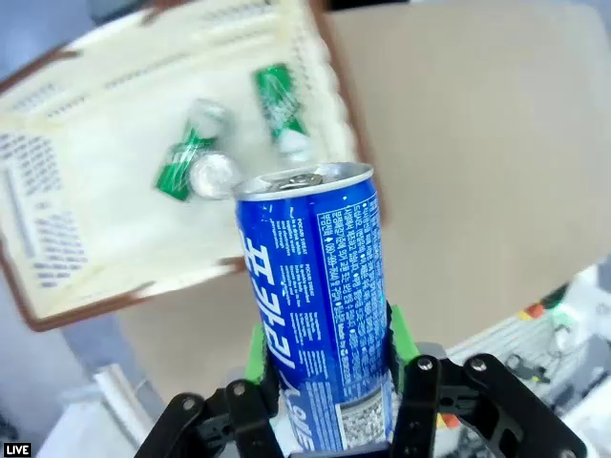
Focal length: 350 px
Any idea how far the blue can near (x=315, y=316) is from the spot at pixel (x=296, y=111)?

35.7 centimetres.

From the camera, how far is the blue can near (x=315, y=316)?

10.9 centimetres.

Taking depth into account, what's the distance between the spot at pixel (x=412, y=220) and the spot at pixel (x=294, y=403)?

44.3 centimetres.

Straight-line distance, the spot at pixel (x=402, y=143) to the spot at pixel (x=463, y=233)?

18.5 centimetres.

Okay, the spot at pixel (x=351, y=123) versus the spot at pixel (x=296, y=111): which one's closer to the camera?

The spot at pixel (x=351, y=123).

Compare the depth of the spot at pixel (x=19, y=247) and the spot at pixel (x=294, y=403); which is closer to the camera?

The spot at pixel (x=294, y=403).

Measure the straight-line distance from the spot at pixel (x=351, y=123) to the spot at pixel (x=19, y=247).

36.3 centimetres.

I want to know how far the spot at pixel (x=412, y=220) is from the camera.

52.2 centimetres.

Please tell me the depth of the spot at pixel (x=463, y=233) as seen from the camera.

54.0 centimetres.

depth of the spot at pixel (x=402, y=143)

49.6 centimetres.

